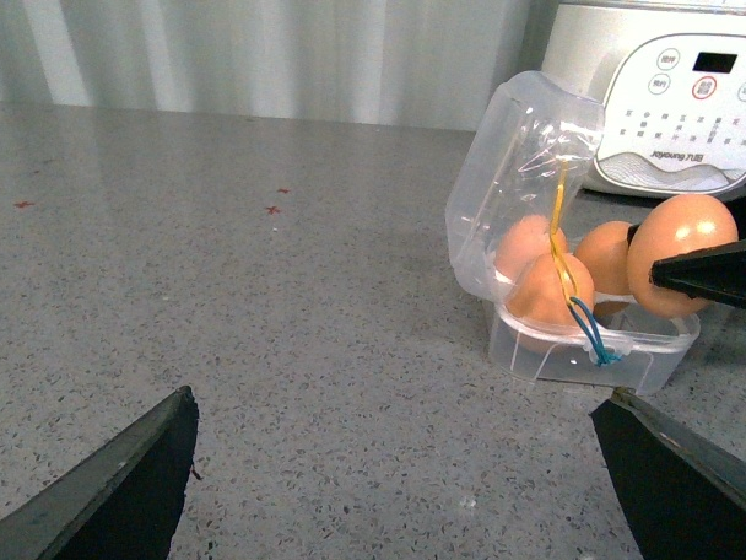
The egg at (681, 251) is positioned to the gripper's right.
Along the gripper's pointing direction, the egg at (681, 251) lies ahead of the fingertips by 12.7 cm.
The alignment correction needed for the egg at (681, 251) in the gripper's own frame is 14.2 cm right and 2.2 cm down.
